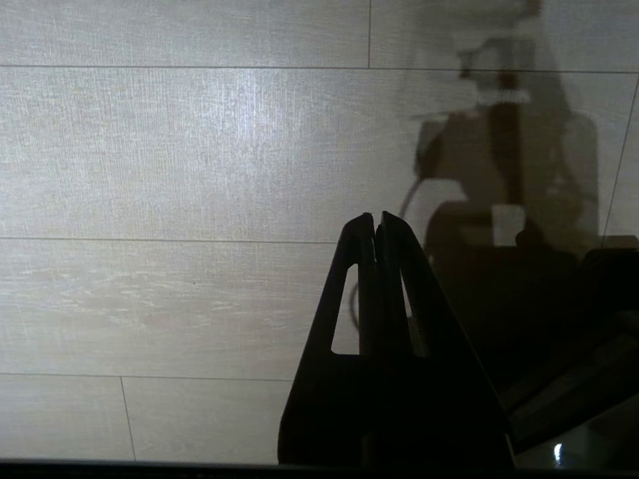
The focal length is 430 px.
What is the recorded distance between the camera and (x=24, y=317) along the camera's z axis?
581mm

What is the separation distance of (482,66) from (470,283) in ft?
0.813

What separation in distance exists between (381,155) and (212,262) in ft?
0.788

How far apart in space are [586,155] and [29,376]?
2.522ft

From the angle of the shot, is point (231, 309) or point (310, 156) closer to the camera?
point (310, 156)

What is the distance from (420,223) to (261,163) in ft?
0.642

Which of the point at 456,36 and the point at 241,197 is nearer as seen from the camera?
the point at 456,36

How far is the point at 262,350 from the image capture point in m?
0.573

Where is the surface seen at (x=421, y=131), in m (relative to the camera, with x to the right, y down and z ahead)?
(0.112, -0.119, 0.474)

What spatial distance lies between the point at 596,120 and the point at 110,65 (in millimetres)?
527

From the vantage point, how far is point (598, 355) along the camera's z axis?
32.9 centimetres

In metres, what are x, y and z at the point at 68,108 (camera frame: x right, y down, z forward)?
(-0.277, -0.145, 0.490)

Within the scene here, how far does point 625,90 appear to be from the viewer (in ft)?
1.467

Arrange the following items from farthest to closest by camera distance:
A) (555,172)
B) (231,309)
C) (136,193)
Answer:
(231,309)
(136,193)
(555,172)

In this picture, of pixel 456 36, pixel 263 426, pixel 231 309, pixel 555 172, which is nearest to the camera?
pixel 456 36

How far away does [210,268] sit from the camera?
1.769 feet

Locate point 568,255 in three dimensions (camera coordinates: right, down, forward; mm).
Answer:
(299, 18, 507)

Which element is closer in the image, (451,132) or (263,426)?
(451,132)

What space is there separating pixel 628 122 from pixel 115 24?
55.6 centimetres

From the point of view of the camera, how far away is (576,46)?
438mm

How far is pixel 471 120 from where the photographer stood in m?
0.467

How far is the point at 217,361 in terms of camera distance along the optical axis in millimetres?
584

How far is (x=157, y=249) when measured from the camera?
53.6 centimetres
